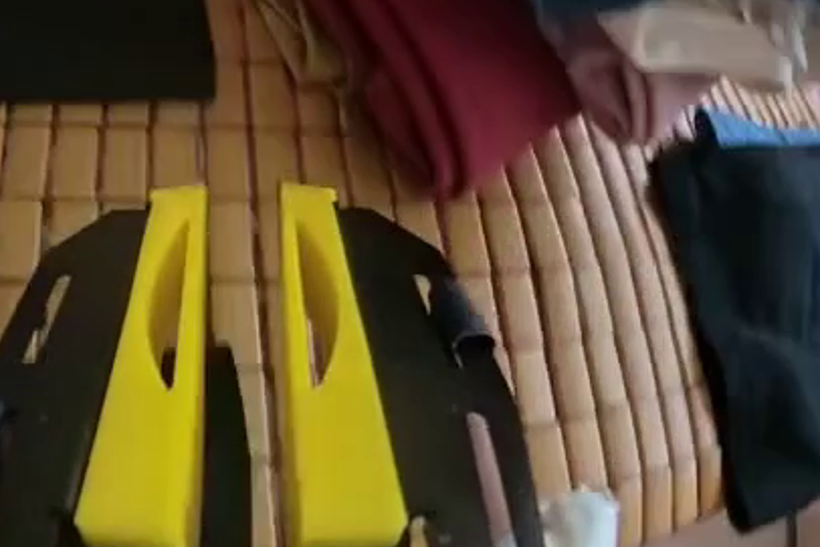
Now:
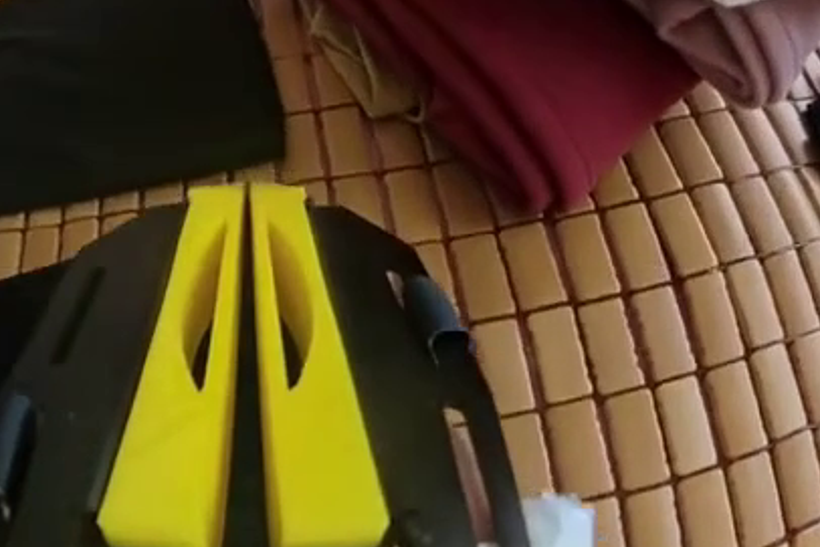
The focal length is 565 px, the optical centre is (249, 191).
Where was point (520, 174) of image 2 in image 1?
[434, 162]
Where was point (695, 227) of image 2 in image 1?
[554, 230]
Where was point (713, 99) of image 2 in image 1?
[580, 130]
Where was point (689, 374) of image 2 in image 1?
[538, 346]
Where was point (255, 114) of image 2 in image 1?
[186, 53]
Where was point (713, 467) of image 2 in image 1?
[552, 423]
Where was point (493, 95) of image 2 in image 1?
[431, 89]
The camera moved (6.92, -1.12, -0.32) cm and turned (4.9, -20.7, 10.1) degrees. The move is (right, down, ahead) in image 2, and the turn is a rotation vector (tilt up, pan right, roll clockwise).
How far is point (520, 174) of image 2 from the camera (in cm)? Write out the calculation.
Same point in image 1: (434, 162)
Lens distortion: too large to triangulate
Depth ≈ 24.0 cm
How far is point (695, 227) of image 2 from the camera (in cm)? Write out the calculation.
Same point in image 1: (554, 230)
Lens distortion: too large to triangulate
Depth ≈ 24.1 cm
